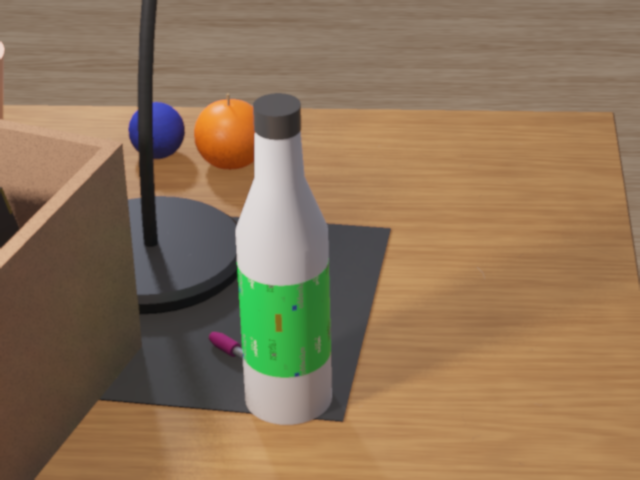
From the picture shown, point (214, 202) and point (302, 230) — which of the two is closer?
point (302, 230)

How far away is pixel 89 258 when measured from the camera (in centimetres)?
117.3

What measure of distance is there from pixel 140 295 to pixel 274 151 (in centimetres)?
24.6

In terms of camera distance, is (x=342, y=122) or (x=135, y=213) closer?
(x=135, y=213)

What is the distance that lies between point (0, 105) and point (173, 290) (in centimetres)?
25.5

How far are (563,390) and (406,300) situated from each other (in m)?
0.153

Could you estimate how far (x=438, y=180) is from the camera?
146.7 centimetres

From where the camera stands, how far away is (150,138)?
4.289 ft

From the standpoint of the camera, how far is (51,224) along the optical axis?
1.114m

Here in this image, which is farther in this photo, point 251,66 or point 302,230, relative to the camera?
point 251,66

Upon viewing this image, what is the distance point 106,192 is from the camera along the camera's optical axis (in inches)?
46.39

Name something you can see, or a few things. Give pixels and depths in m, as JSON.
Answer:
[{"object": "ball", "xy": [163, 130], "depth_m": 1.475}]

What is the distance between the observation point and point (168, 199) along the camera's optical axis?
141.4 cm

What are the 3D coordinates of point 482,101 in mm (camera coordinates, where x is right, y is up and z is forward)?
(279, 238, 3033)

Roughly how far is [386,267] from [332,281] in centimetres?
4.6

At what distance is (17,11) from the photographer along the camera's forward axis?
11.062 ft

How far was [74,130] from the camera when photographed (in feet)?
5.089

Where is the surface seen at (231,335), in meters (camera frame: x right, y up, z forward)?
(-0.065, -0.070, 1.288)
